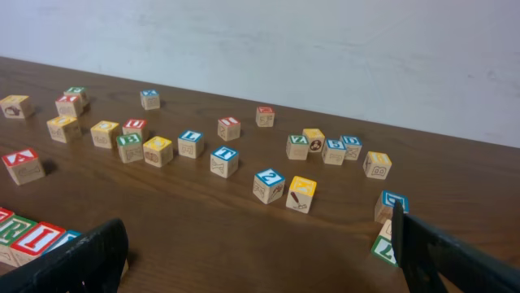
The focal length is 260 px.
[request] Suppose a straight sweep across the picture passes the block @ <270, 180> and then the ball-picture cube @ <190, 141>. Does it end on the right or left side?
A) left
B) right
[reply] A
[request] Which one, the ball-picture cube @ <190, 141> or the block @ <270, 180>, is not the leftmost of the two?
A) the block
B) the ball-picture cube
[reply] A
